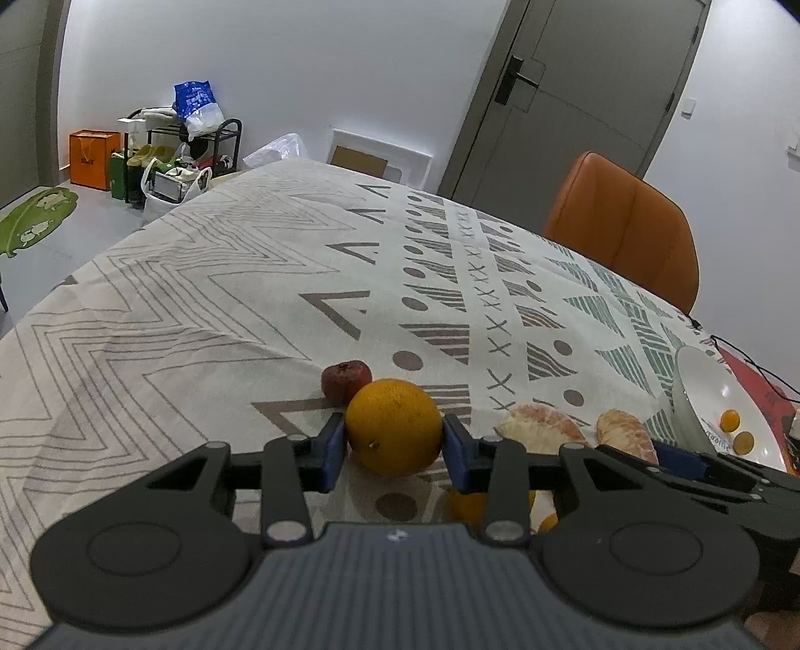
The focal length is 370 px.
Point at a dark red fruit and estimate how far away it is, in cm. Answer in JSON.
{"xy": [343, 380], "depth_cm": 17.5}
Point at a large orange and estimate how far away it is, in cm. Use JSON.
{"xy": [393, 420], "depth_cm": 13.2}
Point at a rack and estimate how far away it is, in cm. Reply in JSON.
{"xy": [223, 134], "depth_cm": 141.2}
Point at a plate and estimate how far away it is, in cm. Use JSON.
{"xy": [704, 389], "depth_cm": 29.7}
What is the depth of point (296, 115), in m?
1.450
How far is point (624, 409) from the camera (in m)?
0.249
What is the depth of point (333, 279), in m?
0.255
